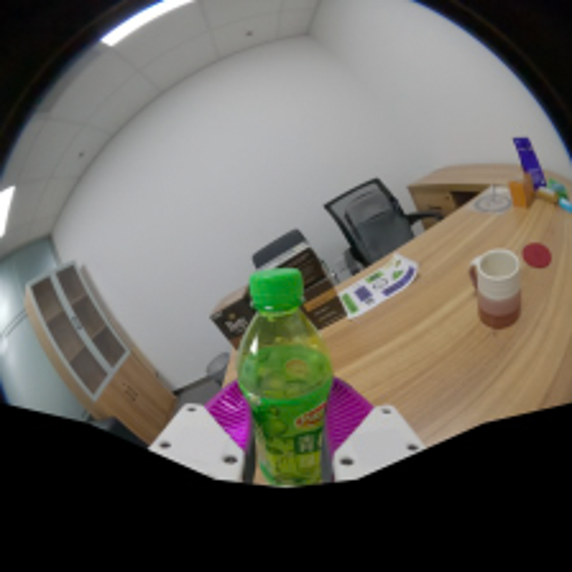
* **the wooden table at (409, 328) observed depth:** 31.8 centimeters
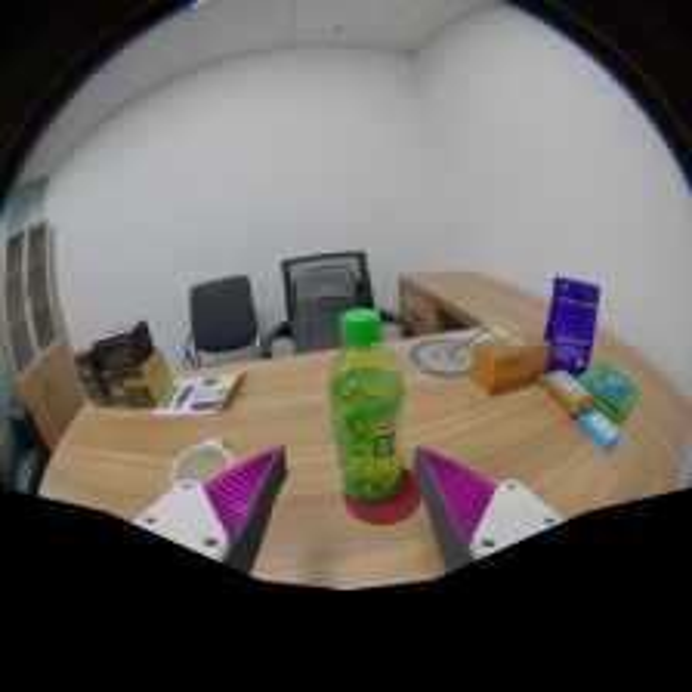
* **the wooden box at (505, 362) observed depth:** 37.5 centimeters
